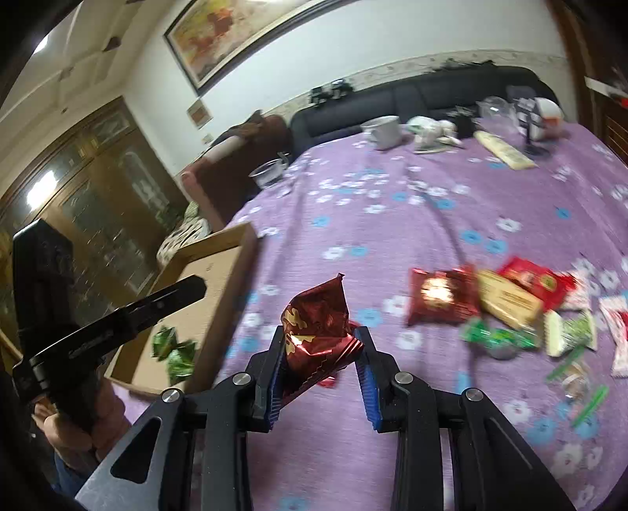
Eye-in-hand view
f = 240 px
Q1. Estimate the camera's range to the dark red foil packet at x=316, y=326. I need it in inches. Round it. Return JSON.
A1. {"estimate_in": 4}

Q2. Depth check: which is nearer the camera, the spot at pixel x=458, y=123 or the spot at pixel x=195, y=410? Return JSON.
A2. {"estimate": "spot at pixel x=195, y=410"}

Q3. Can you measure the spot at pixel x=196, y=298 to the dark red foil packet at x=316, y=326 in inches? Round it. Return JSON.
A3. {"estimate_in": 4}

